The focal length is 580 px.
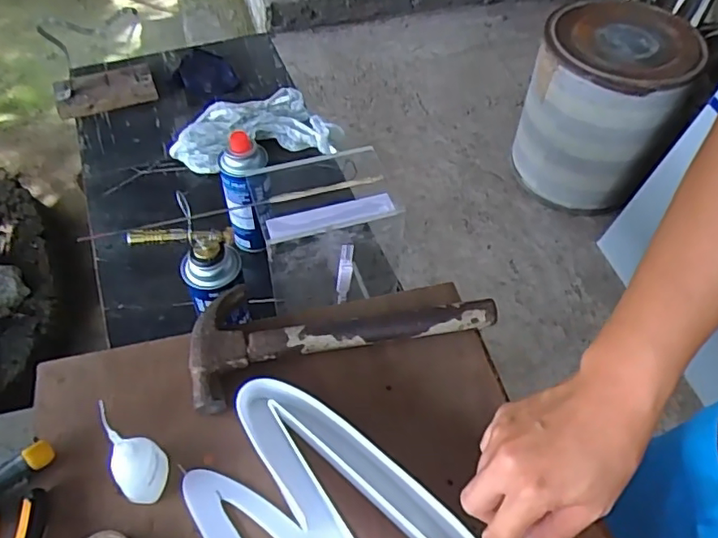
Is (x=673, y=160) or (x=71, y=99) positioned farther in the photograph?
(x=673, y=160)

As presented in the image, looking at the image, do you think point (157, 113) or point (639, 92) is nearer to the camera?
point (157, 113)

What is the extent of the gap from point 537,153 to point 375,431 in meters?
1.23

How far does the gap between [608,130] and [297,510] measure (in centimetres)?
133.4

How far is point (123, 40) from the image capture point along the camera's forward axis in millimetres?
2414

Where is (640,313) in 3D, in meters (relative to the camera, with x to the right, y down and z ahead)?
(0.187, 0.030, 0.384)

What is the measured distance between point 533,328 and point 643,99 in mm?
616

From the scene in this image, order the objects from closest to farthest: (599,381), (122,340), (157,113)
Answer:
(599,381)
(122,340)
(157,113)

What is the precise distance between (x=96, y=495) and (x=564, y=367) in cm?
113.1

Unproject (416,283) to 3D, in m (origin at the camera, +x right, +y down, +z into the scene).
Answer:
(0.156, 0.041, 1.561)

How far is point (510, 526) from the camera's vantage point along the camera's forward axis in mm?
378

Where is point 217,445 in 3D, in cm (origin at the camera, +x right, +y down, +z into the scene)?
(-12.3, 15.3, 50.0)

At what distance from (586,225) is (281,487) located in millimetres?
1436

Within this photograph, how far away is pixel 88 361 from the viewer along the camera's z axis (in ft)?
1.80

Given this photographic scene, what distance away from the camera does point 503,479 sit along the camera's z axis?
390 millimetres

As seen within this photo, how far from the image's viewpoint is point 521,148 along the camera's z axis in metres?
1.72

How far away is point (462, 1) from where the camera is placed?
2.37 metres

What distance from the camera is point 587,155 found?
1515 mm

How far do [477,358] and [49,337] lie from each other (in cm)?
112.5

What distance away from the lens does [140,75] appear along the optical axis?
3.561 ft

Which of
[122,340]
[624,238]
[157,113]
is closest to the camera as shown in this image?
[122,340]

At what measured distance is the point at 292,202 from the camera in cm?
64.0

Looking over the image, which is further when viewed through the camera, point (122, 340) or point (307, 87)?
point (307, 87)
